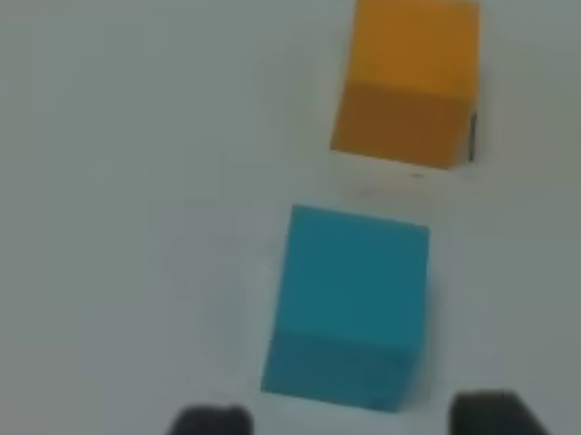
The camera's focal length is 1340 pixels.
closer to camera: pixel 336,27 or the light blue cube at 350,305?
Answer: I'd say the light blue cube at 350,305.
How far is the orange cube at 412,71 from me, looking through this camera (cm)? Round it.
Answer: It's 41 cm away.
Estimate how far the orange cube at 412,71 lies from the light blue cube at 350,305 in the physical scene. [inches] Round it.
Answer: ~3 in
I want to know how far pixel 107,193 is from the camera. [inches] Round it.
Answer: Looks like 16 in.
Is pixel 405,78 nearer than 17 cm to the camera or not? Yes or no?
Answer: No
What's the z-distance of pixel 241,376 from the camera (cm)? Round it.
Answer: 39 cm from the camera.
